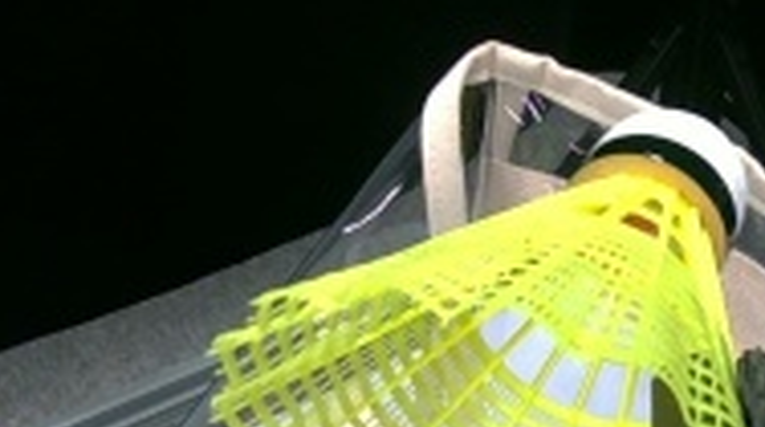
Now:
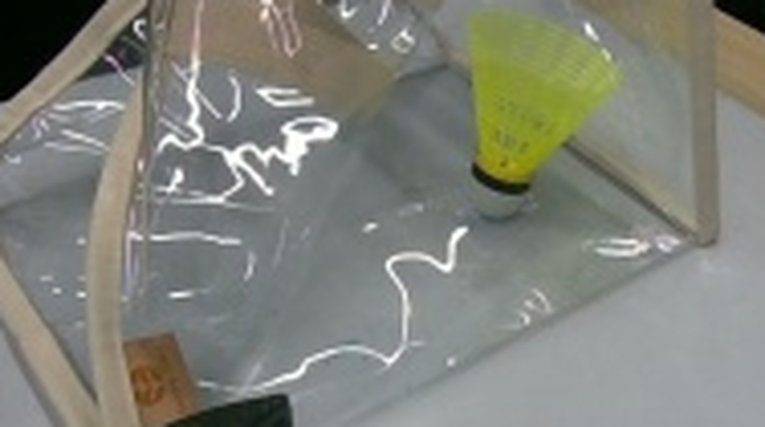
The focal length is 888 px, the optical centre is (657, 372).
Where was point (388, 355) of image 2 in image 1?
out of view
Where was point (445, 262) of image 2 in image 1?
out of view
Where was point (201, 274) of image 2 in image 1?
out of view
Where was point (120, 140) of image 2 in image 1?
out of view
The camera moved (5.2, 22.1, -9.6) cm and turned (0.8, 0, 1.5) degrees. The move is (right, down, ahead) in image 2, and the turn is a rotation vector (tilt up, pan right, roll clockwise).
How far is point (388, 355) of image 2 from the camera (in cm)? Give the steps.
Match in image 1: out of view, so can't triangulate
Estimated depth ~ 33.4 cm
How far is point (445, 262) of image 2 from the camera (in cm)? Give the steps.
Match in image 1: out of view, so can't triangulate
Estimated depth ~ 37.2 cm
